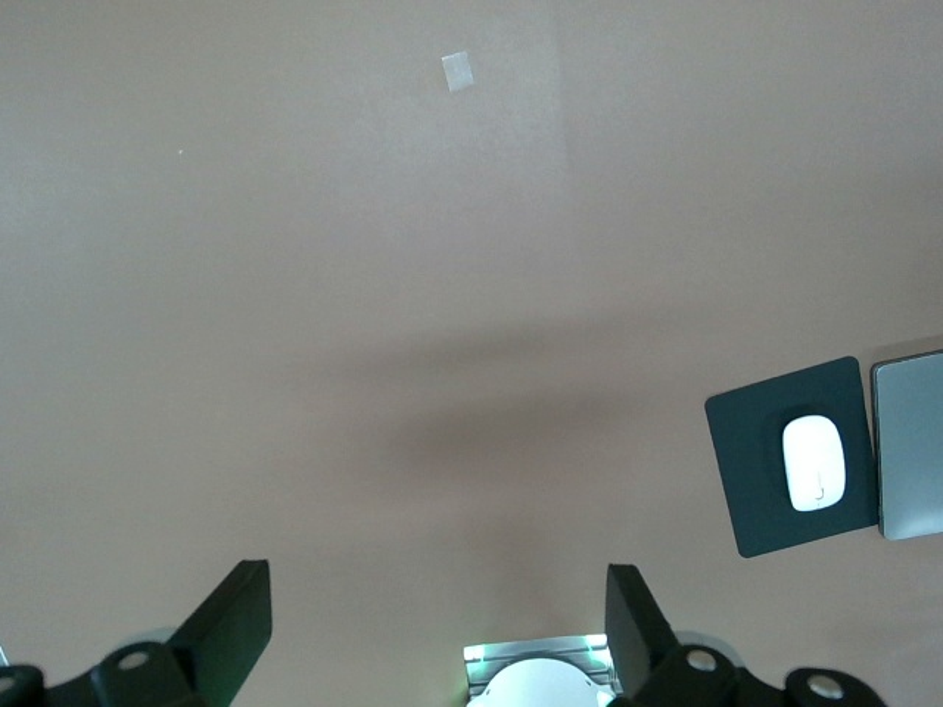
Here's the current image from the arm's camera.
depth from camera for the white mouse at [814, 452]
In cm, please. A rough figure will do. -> Around 60 centimetres
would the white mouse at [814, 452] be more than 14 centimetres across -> No
